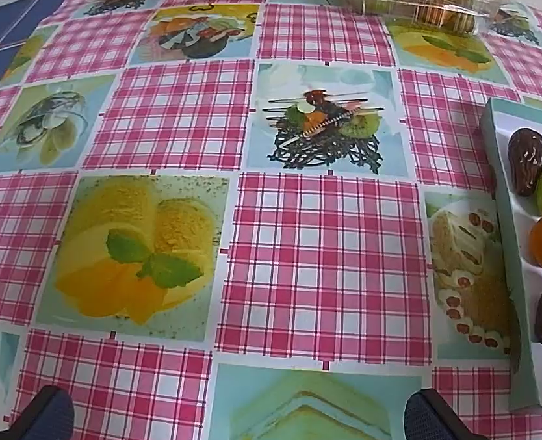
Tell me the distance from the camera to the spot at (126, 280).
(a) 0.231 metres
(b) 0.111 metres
(a)
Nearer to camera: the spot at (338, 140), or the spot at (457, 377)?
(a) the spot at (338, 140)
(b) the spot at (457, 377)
(b)
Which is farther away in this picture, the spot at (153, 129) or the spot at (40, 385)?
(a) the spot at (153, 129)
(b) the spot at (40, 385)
(a)
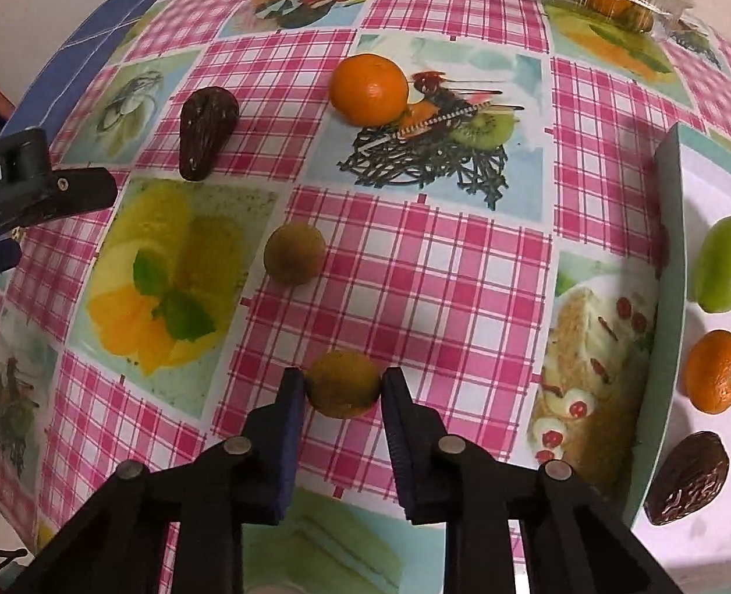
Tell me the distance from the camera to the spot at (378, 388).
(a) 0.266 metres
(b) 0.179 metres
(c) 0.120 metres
(c)
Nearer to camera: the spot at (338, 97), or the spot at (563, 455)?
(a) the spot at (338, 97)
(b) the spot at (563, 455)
(b)
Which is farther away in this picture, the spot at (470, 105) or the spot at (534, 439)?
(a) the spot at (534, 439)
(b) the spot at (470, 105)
(b)
